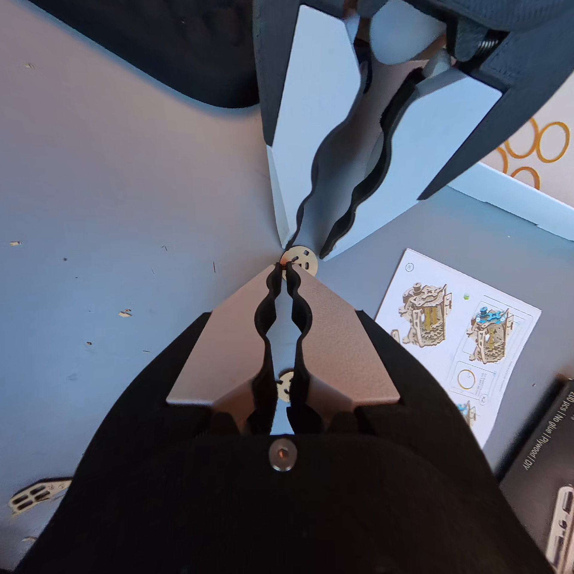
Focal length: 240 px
Query: How far is the spot at (301, 284) from me, looking through this camera in centimetres? Format: JSON
Result: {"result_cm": 11.2}
Query: Camera distance of the tabletop at (124, 186) in centimetres? Format: JSON
Result: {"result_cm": 13.6}
Query: please estimate depth for the booklet at (459, 335)
Report lengths in centimetres. Format: JSON
Result: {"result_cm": 19.4}
